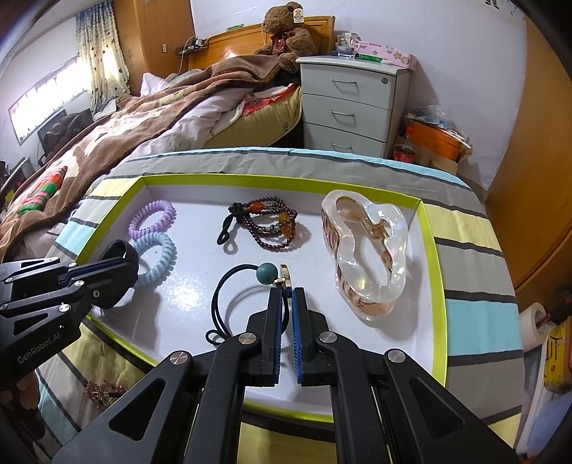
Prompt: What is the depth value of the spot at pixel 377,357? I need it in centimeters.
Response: Approximately 6.7 centimeters.

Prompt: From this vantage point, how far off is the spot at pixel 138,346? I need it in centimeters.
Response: Approximately 11.8 centimeters.

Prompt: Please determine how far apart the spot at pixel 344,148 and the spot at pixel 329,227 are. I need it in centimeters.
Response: Approximately 86.4 centimeters.

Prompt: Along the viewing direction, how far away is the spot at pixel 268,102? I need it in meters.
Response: Approximately 0.765 meters.

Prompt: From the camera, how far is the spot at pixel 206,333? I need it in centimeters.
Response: Approximately 12.5 centimeters.

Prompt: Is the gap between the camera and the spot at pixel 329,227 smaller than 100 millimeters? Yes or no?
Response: No.

